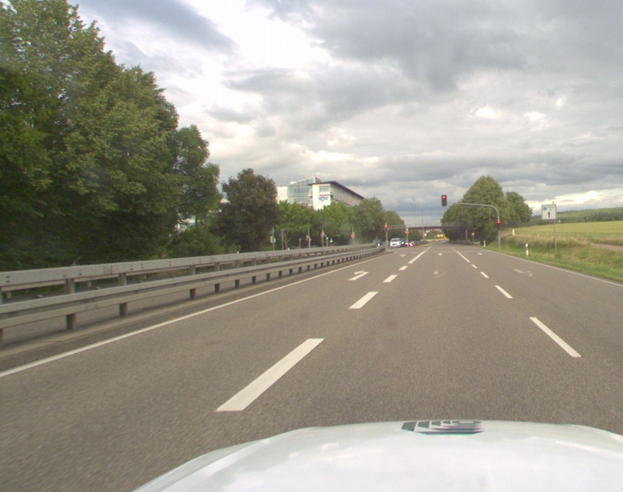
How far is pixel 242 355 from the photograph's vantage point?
6.92 meters

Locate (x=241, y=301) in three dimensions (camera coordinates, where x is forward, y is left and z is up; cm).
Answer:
(1316, 156, -137)

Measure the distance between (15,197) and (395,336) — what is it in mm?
21576

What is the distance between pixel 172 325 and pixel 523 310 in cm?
668

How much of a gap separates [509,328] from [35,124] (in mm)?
22687

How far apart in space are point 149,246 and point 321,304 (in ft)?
74.0

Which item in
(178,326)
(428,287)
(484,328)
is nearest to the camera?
(484,328)

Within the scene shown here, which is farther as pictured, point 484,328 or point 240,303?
point 240,303

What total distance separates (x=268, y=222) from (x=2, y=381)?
47132mm

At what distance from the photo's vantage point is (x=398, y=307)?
10.5 metres

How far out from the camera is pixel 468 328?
24.8ft

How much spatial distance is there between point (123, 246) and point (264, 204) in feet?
64.5

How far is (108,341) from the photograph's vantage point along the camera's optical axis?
863 cm

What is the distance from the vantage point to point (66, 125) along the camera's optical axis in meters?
24.9

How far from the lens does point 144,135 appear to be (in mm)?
25901

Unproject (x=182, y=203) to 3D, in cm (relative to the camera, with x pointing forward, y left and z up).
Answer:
(3416, 759, 267)

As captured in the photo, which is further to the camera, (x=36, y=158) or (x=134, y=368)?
(x=36, y=158)

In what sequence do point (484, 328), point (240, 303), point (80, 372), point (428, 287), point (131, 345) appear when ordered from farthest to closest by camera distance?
point (428, 287), point (240, 303), point (131, 345), point (484, 328), point (80, 372)

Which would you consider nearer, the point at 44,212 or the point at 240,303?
the point at 240,303

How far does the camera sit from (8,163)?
23145 millimetres

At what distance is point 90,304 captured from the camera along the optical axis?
30.4 ft

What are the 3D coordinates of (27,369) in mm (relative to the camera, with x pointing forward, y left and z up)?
(7048, 3281, -1476)

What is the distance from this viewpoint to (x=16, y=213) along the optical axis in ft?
80.7
